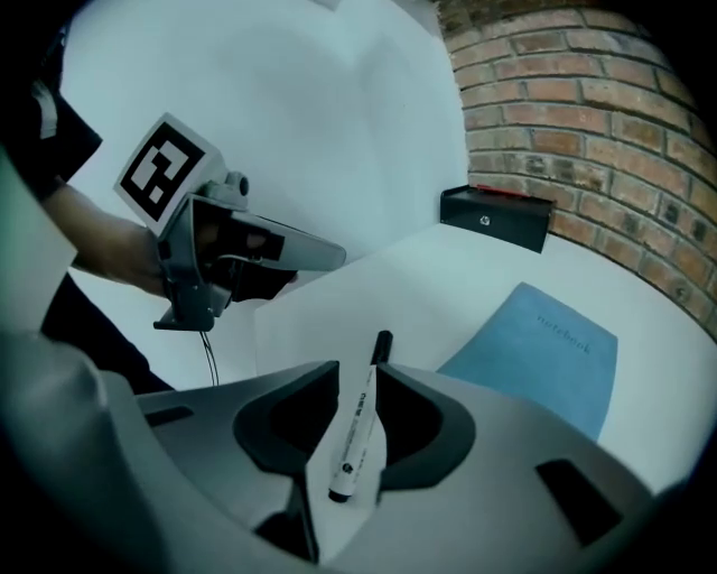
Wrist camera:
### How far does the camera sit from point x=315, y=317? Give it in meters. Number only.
0.232

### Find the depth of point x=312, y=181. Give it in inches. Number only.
10.3

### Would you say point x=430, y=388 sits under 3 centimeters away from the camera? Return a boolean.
False

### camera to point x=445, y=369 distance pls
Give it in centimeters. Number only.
13.0

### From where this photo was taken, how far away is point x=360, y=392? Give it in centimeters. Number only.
13.7

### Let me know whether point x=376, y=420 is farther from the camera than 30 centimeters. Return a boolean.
False

